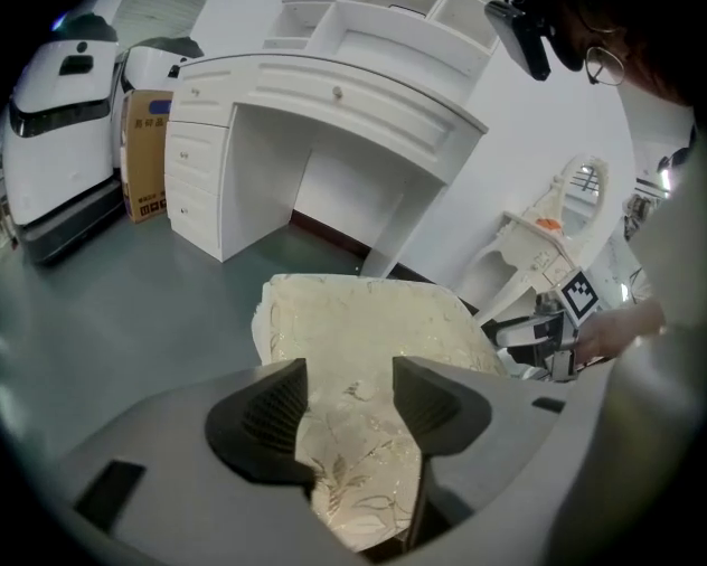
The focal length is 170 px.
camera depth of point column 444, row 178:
12.0 inches
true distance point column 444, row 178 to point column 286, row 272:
27.9 inches
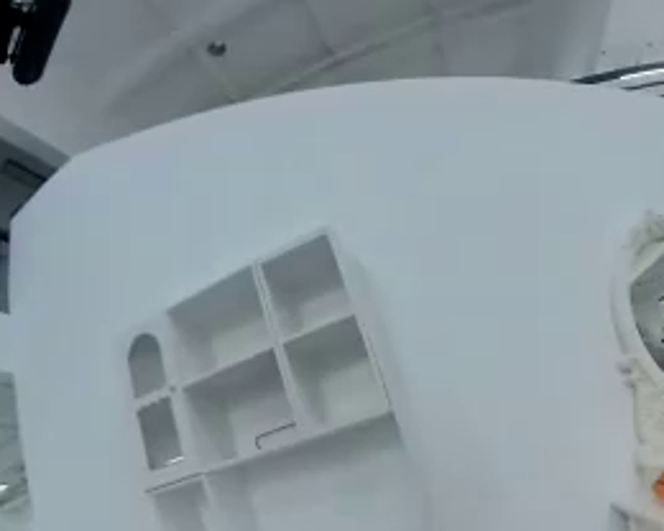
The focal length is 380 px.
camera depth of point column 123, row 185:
86.4 inches
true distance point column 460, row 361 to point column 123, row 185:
80.9 inches
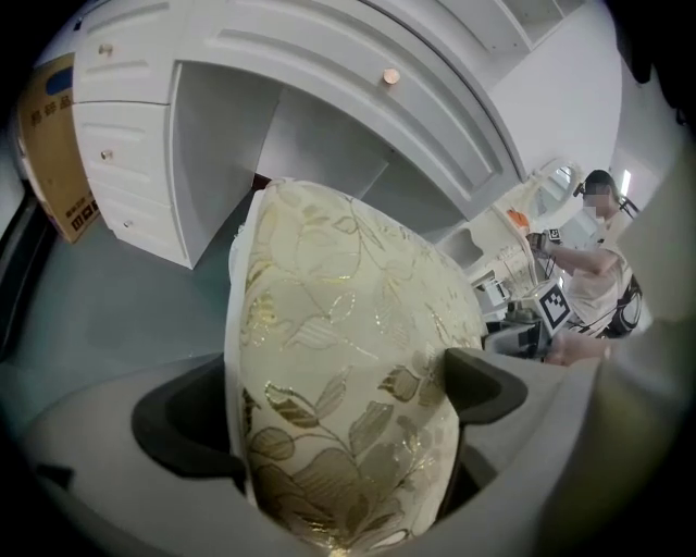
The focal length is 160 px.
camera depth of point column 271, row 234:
3.8 inches
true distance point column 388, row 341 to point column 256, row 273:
3.6 inches
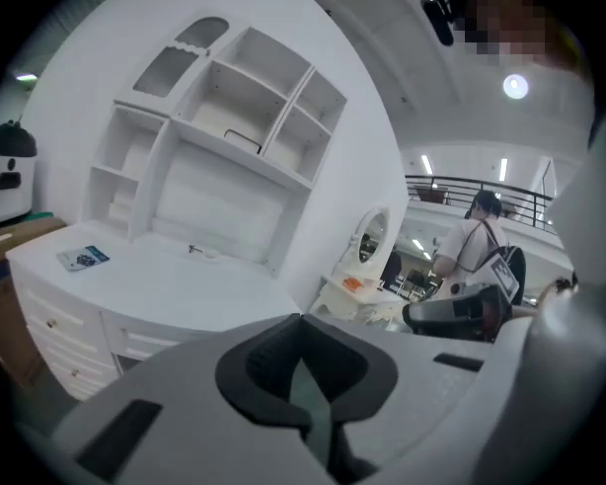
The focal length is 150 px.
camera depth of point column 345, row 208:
46.6 inches
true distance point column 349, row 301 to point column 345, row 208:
29.6 inches
